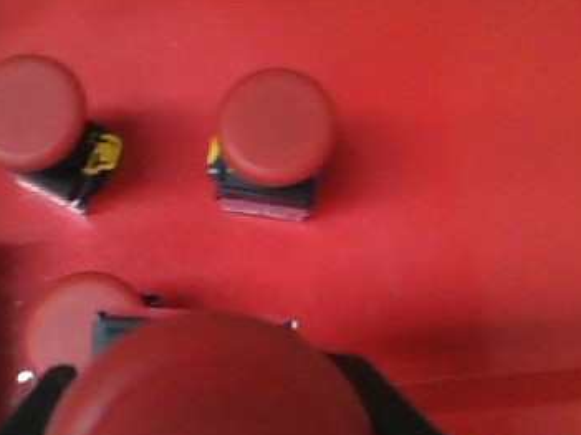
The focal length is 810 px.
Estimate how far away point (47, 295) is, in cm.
24.2
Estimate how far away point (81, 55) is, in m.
0.339
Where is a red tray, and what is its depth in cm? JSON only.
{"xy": [507, 2], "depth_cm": 34.0}
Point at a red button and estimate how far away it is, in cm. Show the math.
Position in the image: (25, 109)
Edge pixels: (7, 168), (44, 58)
Size in pixels = sqrt((44 - 7)^2 + (168 - 58)^2) = 116 px
Actual size ≈ 3.7 cm
Depth = focal length * actual size / size in pixels = 810 * 3.7 / 116 = 25.8 cm
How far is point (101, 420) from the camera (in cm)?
8.4
